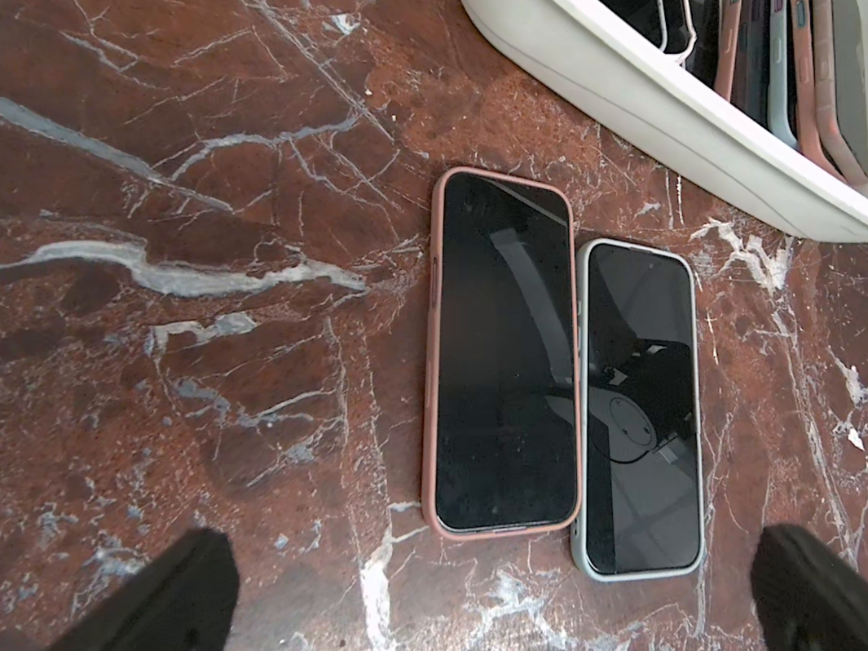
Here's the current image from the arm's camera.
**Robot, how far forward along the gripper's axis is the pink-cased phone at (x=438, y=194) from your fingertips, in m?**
Looks like 0.168 m.

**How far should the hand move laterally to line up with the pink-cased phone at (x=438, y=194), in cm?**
Estimate: 2.4 cm left.

